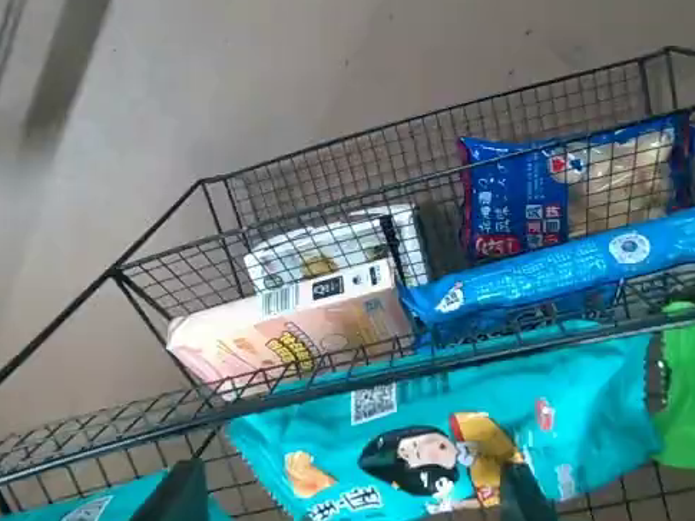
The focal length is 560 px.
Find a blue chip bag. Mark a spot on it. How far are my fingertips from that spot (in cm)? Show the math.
Where the fingertips would meet: pixel (357, 471), depth: about 15.6 cm
Blue chip bag: pixel (409, 450), depth: about 15.8 cm
Forward = object depth - fingertip depth = 15.8 - 15.6 = 0.2 cm
Right of the fingertips: about 1.5 cm
Down from the fingertips: about -0.5 cm
Straight-line distance = sqrt(forward^2 + right^2 + down^2) = sqrt(0.2^2 + 1.5^2 + (-0.5)^2) = 1.6 cm
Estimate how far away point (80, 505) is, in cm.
20.2
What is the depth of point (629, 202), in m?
0.460
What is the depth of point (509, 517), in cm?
13.0
